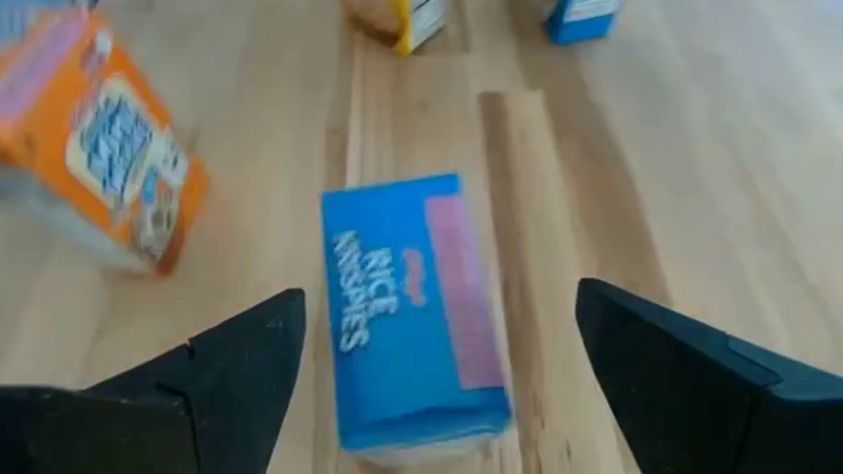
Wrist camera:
In the tool frame, the up-or-down offset from the tool line to the orange box seen at <55, 129> is 27 millimetres up.
The camera is separated from the orange box seen at <55, 129> by 176 millimetres.
With respect to the fingers, the orange box seen at <55, 129> is located on the left.
To be in line with the blue carton seen at <580, 20>, the fingertips should slide 116 millimetres to the right.
The left/right gap between the gripper fingers and the blue cereal box seen at <423, 401> measures 5 millimetres to the left.
In the gripper's camera frame, the direction toward the blue carton seen at <580, 20> is up.
In the pointing direction, the distance still to close between the jaws and the blue carton seen at <580, 20> is 254 millimetres.
